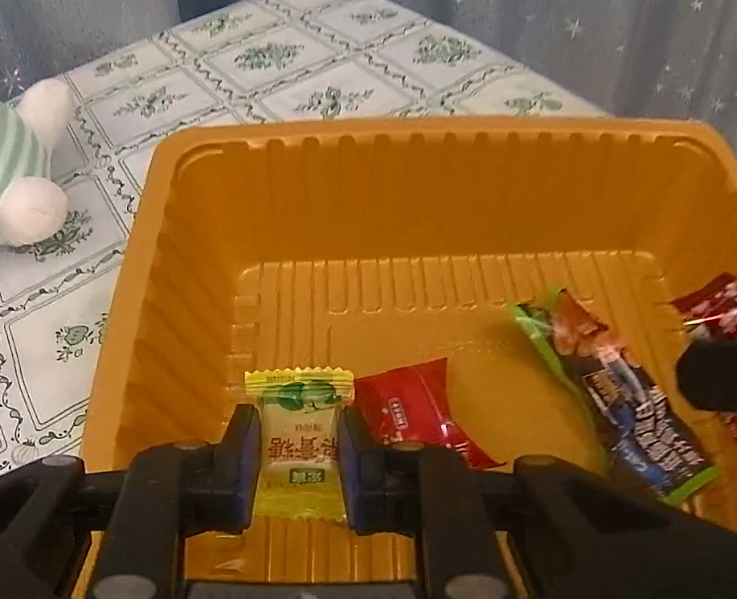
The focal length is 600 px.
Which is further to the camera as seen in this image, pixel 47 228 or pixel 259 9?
pixel 259 9

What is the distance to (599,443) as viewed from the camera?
228 millimetres

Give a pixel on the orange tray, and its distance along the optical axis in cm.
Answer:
(447, 151), 25.4 cm

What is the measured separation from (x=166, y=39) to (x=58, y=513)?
0.47 m

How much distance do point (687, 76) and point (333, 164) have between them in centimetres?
98.9

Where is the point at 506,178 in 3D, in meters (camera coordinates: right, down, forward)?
(0.063, -0.054, 0.264)

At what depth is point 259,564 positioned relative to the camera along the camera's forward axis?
199mm

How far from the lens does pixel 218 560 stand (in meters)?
0.20

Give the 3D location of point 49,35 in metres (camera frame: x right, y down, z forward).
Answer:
(-0.280, -0.235, 0.443)

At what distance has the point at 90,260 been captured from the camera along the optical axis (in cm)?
29.4

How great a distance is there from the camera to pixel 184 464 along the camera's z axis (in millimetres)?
96

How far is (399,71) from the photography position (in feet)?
1.31

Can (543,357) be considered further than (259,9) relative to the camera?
No

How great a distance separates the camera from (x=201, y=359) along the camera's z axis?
229 millimetres

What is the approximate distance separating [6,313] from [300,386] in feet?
0.68

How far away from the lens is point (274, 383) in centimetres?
15.2

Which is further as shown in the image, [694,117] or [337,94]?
[694,117]

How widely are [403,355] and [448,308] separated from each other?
3.3 centimetres

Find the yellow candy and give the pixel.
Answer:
(296,436)
